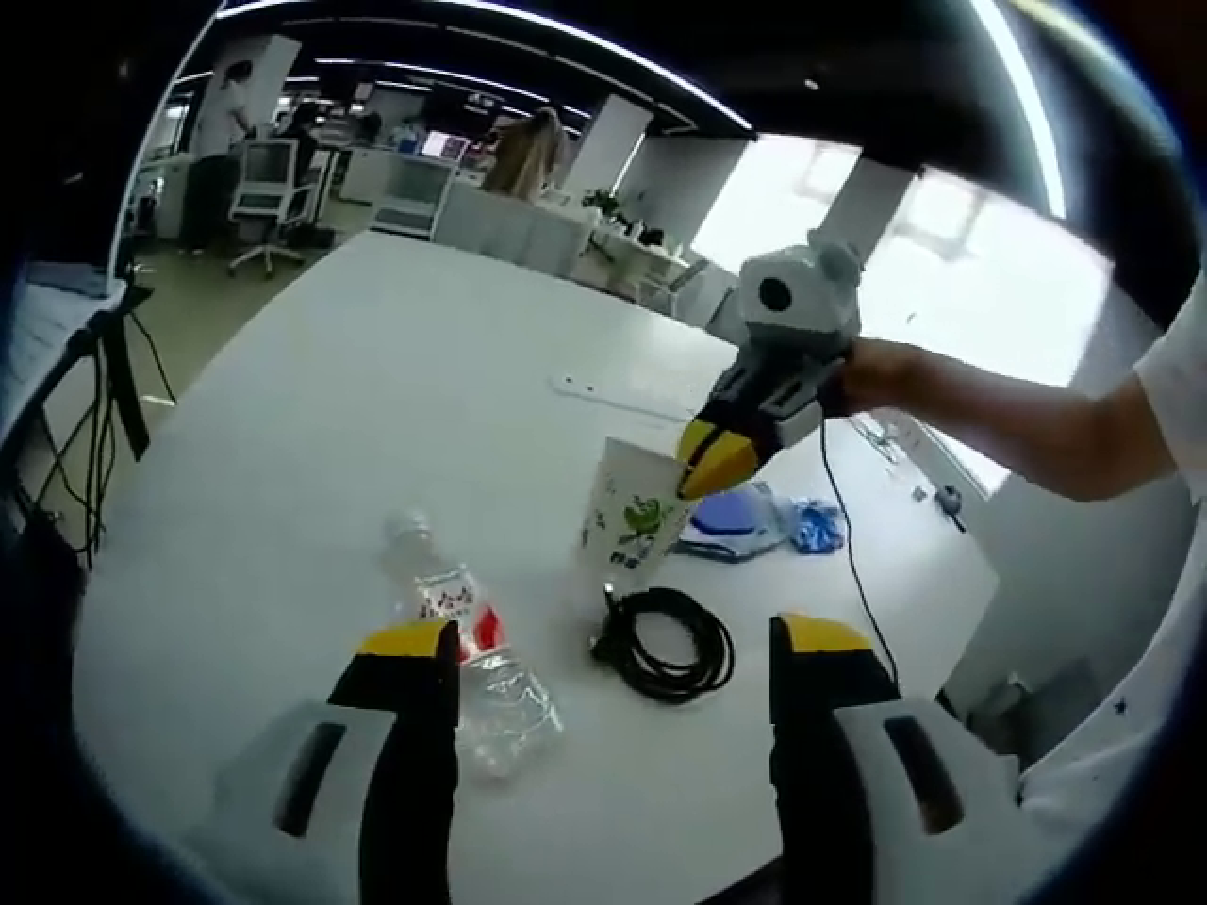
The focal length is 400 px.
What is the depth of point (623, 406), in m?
0.583
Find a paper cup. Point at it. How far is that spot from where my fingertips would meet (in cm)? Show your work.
Where the fingertips would meet: at (606, 602), depth ≈ 12.4 cm
Paper cup: at (634, 519), depth ≈ 23.5 cm
Forward = object depth - fingertip depth = 23.5 - 12.4 = 11.1 cm
Right of the fingertips ≈ 1.5 cm
Down from the fingertips ≈ -0.8 cm
Straight-line distance = √(forward² + right² + down²) = √(11.1² + 1.5² + (-0.8)²) = 11.2 cm
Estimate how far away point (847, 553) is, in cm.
54.9
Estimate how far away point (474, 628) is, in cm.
18.6
